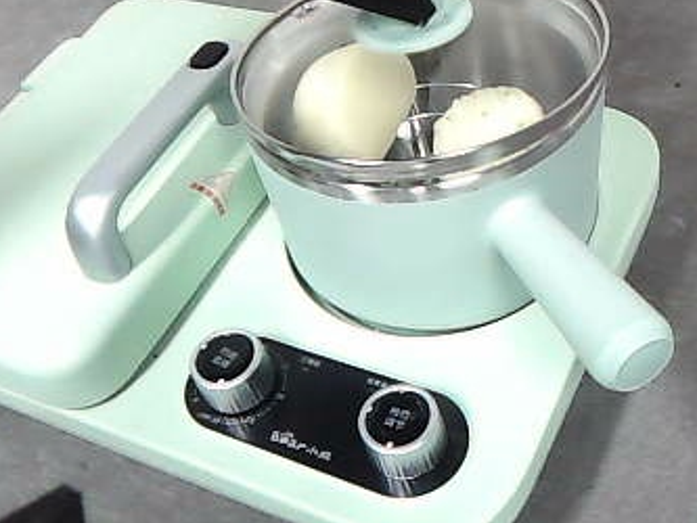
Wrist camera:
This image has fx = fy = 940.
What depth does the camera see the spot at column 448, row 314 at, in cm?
About 40.4 cm.
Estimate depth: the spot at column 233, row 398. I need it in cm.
About 40.2 cm.
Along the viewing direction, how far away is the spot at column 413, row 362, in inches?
About 16.1 in.
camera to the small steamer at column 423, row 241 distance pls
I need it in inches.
About 14.5 in.
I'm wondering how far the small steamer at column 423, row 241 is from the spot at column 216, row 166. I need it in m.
About 0.147 m.
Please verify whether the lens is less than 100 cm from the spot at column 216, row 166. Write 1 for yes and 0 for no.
1
